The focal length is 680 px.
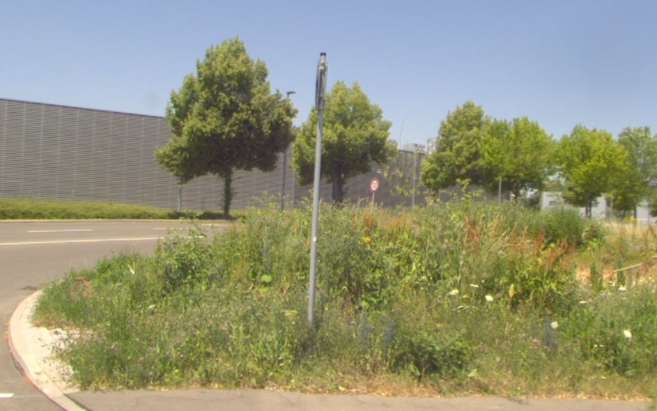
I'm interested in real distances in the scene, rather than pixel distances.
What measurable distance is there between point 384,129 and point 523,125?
13629 mm

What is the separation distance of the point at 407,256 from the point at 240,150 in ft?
101

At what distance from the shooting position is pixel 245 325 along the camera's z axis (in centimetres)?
783

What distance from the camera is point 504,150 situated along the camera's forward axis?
52564 millimetres

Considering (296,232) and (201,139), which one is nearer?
(296,232)

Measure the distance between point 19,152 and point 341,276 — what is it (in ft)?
151

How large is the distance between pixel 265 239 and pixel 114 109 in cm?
4328

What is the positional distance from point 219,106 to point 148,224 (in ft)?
28.8

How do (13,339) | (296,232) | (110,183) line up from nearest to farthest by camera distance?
(13,339) < (296,232) < (110,183)

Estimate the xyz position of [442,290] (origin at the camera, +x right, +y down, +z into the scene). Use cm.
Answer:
(157, 114, 961)

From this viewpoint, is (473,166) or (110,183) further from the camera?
(473,166)

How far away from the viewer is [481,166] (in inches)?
2266

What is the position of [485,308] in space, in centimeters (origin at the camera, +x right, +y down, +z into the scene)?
(199, 127, 878)

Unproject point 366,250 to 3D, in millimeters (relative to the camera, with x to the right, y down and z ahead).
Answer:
(494, 566, 8964)

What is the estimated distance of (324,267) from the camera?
29.6 feet

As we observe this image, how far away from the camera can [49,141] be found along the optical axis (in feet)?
164

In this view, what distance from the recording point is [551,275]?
9.01 meters

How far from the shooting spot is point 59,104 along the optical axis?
50276 mm

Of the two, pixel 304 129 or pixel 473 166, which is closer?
pixel 304 129

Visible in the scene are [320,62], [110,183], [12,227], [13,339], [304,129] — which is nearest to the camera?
[320,62]

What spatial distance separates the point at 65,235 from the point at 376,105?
2763 centimetres

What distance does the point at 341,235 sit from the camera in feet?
30.3

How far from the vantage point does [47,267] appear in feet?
57.5
